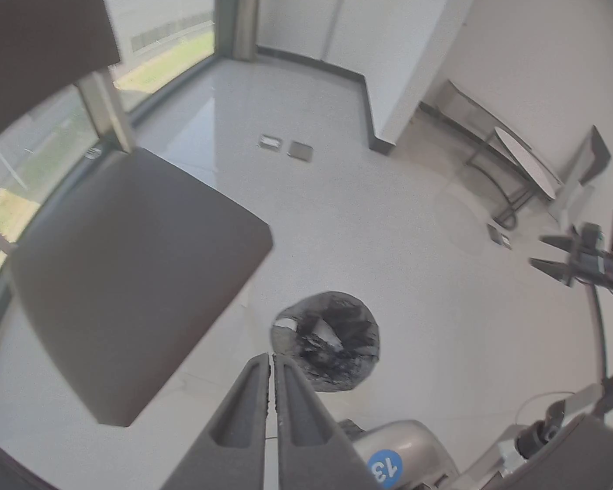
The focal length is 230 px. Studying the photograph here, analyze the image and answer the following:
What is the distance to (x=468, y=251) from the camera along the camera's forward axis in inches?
47.29

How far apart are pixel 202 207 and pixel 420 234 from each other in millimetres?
1096

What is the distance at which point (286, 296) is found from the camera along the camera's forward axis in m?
0.772

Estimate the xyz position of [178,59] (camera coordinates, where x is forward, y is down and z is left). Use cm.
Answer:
(114.4, -133.8, 84.8)

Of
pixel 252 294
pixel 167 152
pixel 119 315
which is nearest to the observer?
pixel 119 315

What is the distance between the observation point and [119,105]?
11.53 inches

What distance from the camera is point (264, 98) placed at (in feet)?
4.483

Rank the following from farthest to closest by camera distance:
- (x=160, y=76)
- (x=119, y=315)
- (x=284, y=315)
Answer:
(x=160, y=76), (x=284, y=315), (x=119, y=315)

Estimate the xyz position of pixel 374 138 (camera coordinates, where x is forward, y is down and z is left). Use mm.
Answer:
(1345, -663, -444)

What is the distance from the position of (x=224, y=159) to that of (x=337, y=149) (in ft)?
2.166

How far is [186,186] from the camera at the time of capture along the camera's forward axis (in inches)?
13.79

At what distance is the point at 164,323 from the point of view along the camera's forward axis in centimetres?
24.1

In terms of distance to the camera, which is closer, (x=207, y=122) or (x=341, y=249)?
(x=341, y=249)

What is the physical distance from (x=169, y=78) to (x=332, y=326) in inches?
69.97

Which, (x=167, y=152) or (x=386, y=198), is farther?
(x=386, y=198)

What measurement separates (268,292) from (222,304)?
48.0cm

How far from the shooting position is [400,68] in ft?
3.596

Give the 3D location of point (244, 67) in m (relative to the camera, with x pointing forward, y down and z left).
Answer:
(1.576, -1.537, 0.478)

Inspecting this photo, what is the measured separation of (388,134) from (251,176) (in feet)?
2.928

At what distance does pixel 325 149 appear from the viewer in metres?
1.241

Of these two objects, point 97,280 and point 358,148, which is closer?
point 97,280

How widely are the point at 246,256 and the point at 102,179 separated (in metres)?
0.320

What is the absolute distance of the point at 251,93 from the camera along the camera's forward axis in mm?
1370
